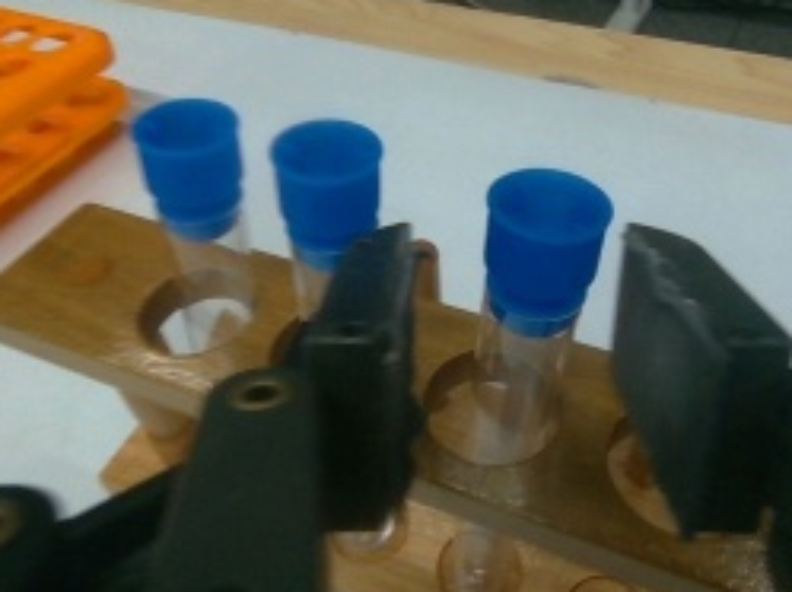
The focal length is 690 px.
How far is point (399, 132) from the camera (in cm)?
31.6
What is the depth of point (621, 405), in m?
0.11
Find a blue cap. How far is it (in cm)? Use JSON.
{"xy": [182, 132], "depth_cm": 10.7}
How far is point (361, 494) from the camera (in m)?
0.07
